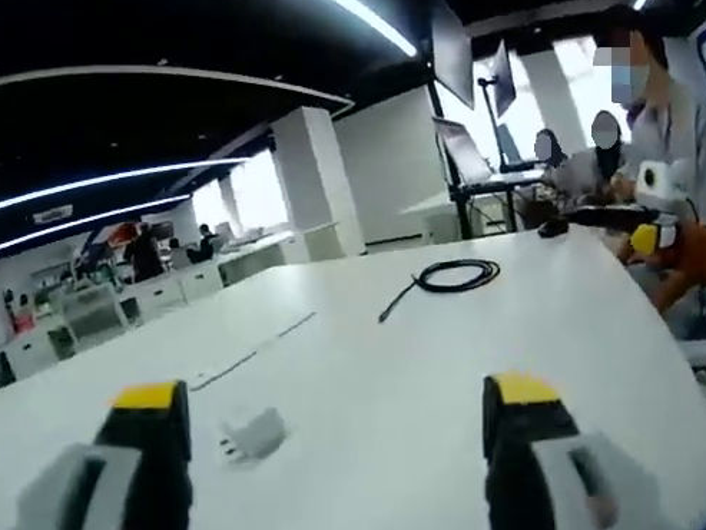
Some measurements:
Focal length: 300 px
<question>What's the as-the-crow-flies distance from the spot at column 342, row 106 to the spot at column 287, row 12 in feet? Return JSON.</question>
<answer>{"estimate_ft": 9.8}</answer>
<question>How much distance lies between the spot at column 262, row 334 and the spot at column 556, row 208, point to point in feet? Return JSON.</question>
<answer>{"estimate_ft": 8.0}</answer>
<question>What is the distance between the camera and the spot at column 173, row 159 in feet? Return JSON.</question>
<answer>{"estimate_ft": 14.9}</answer>
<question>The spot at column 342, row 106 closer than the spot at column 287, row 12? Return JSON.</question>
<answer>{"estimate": false}</answer>
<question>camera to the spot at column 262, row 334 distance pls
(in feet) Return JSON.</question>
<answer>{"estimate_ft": 1.8}</answer>
